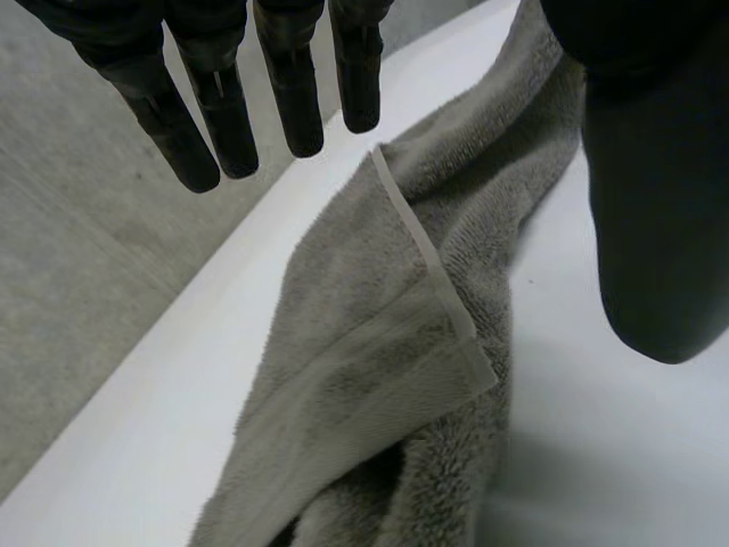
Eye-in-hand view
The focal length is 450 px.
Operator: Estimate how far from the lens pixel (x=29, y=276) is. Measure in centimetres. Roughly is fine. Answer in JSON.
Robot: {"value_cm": 55}
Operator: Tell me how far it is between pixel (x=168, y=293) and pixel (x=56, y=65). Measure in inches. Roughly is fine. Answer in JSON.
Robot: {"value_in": 13}
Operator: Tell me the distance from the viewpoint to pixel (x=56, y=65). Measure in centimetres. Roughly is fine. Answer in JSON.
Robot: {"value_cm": 57}
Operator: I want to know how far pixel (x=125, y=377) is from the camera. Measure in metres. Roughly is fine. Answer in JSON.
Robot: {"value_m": 0.57}
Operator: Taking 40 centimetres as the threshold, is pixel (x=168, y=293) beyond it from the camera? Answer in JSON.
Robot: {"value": true}
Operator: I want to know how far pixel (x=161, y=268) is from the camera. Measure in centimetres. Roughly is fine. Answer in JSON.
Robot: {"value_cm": 66}
